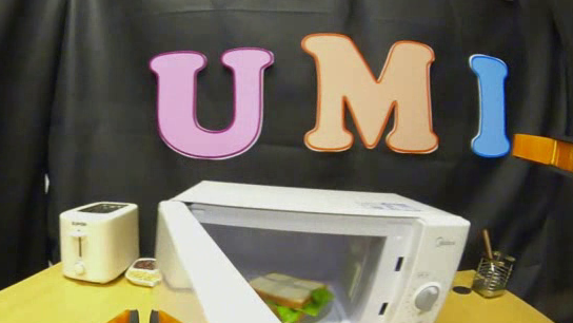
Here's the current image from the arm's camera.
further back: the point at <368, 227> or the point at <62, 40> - The point at <62, 40>.
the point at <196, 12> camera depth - 778 mm.
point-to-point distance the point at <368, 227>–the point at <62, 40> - 958 mm.
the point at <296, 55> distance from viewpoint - 764 mm.
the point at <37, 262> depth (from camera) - 693 mm.
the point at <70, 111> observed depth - 753 mm.
